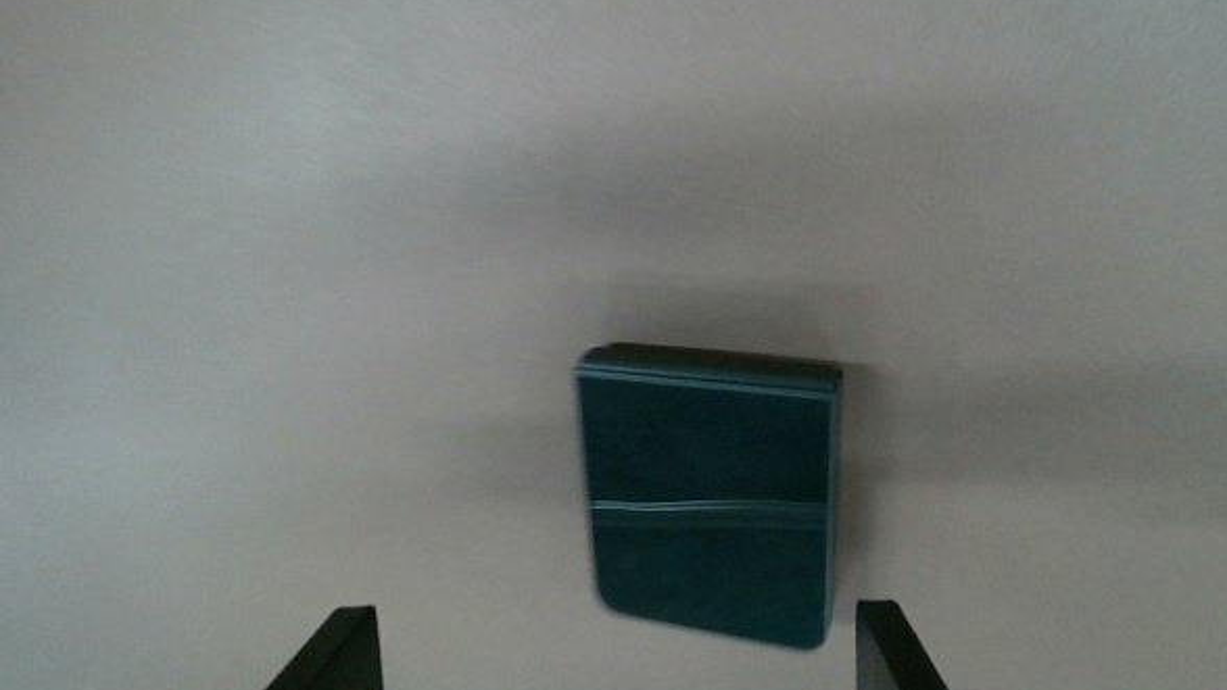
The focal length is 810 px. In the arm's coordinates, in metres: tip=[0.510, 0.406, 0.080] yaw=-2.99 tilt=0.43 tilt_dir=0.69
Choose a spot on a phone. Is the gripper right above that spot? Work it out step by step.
Phone: pixel (708, 501)
Going straight down, the gripper lands at: (701, 493)
Error right in the image ~ 0.002 m
Error up in the image ~ -0.002 m
Image right, in the arm's axes = (cos(yaw), sin(yaw)) = (cos(-2.99), sin(-2.99)) = (-0.989, -0.151)
Image up, in the arm's axes = (-sin(yaw), cos(yaw)) = (0.151, -0.989)
Move = error right * image right + error up * image up = 0.002 * (-0.989, -0.151) + (-0.002) * (0.151, -0.989) = (-0.002, 0.002) m
Target = tip + move = (0.510, 0.406) + (-0.002, 0.002) = (0.508, 0.408) m
Length of the move = sqrt((-0.002)**2 + 0.002**2) = 0.003 m
Lined up (within 0.02 m)? 0.003 < 0.02, so yes
